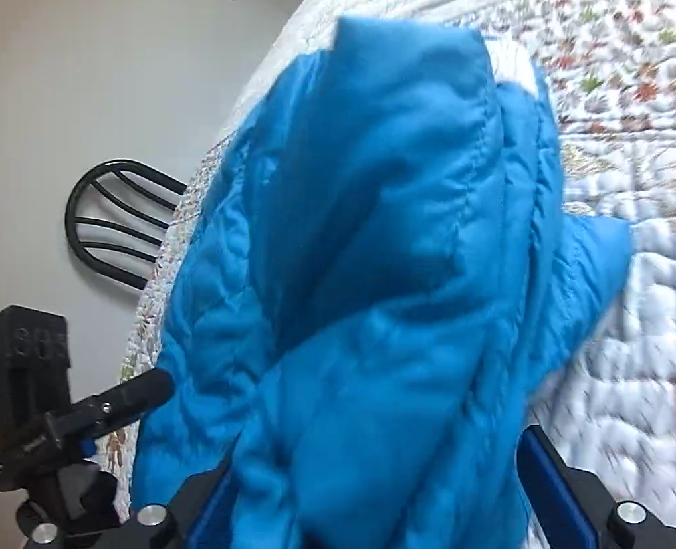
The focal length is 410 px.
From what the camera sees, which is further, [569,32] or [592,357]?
[569,32]

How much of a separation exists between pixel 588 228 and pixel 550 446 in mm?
81

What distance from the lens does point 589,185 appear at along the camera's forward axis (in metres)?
0.149

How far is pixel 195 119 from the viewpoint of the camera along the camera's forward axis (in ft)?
3.911

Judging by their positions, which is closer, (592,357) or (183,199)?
(592,357)

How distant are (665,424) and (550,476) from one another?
0.059 meters

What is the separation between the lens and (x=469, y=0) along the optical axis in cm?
28.5

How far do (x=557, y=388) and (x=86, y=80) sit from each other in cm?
133.0

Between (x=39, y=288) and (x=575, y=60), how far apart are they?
3.977 feet

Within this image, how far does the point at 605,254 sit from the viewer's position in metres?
0.118

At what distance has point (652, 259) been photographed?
0.118 meters

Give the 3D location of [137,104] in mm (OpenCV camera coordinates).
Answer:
(-616, -526, 1062)

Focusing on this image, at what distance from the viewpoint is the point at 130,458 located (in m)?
0.452

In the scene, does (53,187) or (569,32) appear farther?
(53,187)

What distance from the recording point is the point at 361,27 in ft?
0.323

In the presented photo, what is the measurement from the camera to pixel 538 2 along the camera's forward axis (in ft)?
0.721

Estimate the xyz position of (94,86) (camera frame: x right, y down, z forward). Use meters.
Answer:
(-0.735, -0.576, 0.966)

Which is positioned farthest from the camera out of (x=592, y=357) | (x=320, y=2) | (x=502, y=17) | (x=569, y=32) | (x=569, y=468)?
(x=320, y=2)

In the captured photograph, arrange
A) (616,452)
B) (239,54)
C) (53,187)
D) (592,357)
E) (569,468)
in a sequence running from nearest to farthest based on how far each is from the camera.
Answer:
(569,468) < (616,452) < (592,357) < (53,187) < (239,54)

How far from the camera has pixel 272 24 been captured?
133.1 cm

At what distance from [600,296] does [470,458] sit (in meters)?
0.072

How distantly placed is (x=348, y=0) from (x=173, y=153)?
31.49 inches

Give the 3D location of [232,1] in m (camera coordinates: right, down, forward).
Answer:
(-0.412, -1.002, 1.218)
